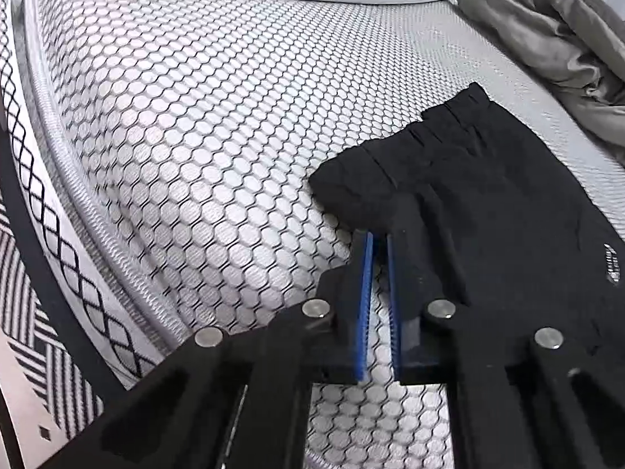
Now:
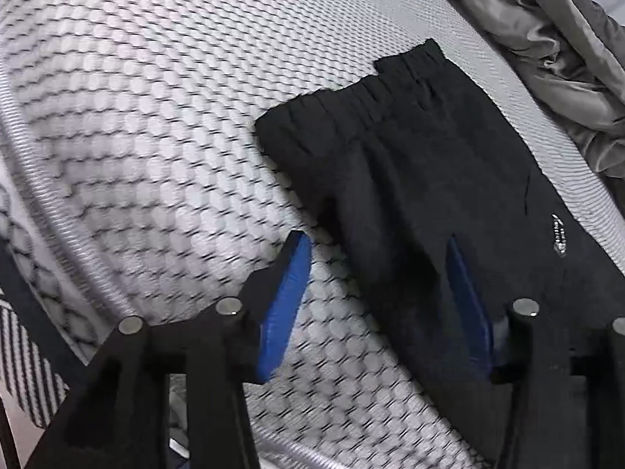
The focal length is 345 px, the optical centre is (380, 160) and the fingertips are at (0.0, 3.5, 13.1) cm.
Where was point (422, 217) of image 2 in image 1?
[471, 256]
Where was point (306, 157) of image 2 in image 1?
[357, 204]
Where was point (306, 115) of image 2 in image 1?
[356, 165]
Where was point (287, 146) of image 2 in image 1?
[338, 193]
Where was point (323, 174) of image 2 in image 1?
[374, 218]
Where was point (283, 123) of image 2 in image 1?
[335, 173]
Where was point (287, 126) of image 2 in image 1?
[339, 176]
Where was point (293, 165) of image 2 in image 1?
[343, 210]
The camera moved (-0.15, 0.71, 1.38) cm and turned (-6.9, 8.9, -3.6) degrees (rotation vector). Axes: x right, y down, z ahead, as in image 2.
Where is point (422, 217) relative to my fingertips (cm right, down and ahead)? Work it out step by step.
Same point in image 1: (471, 256)
Lens distortion: too large to triangulate
Depth by eye: about 17.6 cm
Right of the camera = (x - centre x) * depth / focal length = (422 - 380) * 17.6 / 345 = 2.1 cm
Down from the camera = (y - centre y) * depth / focal length = (217 - 160) * 17.6 / 345 = 2.9 cm
Offset = (right, down, depth) - fingertips = (2.1, 2.9, 17.6) - (0.0, 3.5, 13.1) = (2.1, -0.6, 4.5) cm
Would closing now pinch that exact spot? no
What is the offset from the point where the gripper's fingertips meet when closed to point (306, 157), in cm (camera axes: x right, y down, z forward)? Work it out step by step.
Same point in image 1: (357, 204)
Lens distortion: small
Without the rotation = (357, 204) rotated by (6.9, -8.9, 3.6) degrees = (301, 159)
Shift in x = 301 - 306 = -5 px, too small to triangulate
Depth by eye: about 16.0 cm
Right of the camera = (x - centre x) * depth / focal length = (306 - 380) * 16.0 / 345 = -3.4 cm
Down from the camera = (y - centre y) * depth / focal length = (157 - 160) * 16.0 / 345 = -0.1 cm
Offset = (right, down, depth) - fingertips = (-3.4, -0.1, 16.0) - (0.0, 3.5, 13.1) = (-3.4, -3.6, 2.9) cm
Would closing now pinch that exact spot? no
